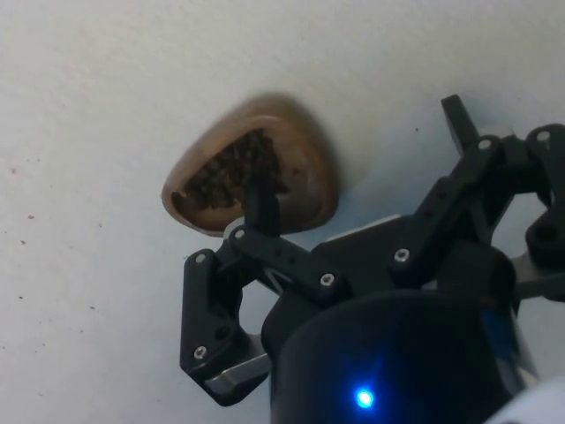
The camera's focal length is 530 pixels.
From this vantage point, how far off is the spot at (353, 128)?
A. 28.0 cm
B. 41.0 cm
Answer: A.
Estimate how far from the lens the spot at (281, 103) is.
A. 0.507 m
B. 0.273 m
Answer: B.
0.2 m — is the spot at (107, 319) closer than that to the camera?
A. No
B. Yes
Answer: A.
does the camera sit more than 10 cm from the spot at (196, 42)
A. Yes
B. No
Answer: A.
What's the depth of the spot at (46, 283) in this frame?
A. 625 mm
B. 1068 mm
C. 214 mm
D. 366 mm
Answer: D.
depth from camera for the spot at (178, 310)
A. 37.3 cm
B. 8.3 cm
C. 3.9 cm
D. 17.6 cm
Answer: A.
